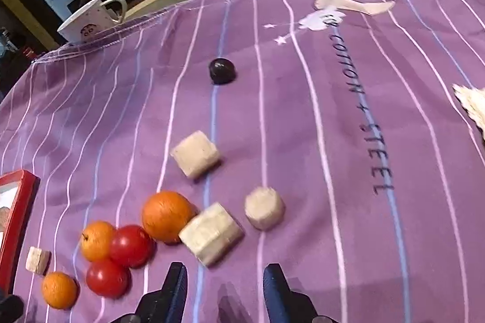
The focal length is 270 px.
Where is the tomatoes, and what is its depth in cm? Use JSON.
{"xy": [131, 246], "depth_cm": 17.9}
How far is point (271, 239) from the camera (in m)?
0.17
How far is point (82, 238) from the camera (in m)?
0.20
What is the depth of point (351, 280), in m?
0.14
